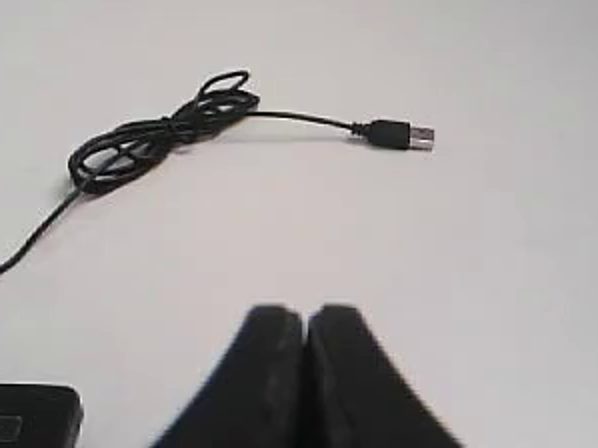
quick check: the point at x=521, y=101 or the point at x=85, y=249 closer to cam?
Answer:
the point at x=85, y=249
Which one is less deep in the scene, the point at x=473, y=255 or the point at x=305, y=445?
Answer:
the point at x=305, y=445
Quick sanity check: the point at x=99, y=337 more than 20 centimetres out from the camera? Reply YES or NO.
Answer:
YES
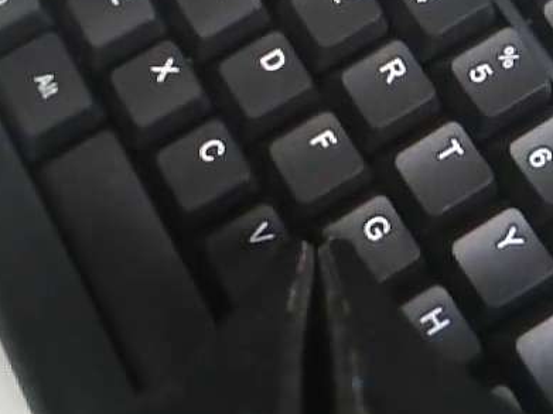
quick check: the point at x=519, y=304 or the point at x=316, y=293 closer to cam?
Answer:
the point at x=316, y=293
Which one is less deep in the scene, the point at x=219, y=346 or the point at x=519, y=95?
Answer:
the point at x=219, y=346
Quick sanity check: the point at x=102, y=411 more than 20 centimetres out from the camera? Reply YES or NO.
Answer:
NO
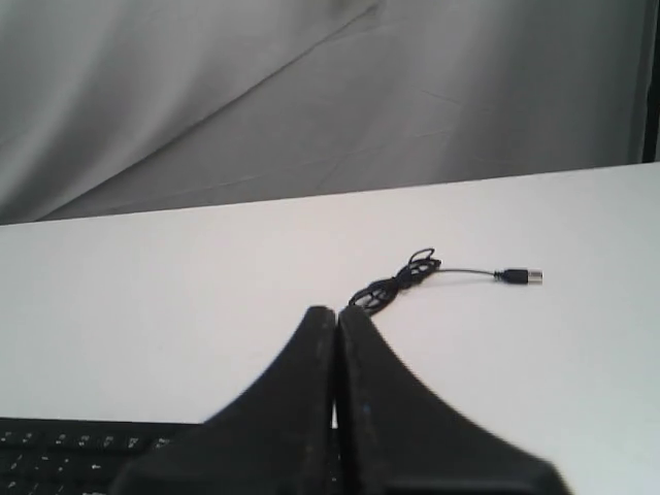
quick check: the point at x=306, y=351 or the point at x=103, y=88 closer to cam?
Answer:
the point at x=306, y=351
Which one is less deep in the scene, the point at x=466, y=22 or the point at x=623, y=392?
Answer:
the point at x=623, y=392
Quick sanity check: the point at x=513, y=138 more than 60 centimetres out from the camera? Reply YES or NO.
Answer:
YES
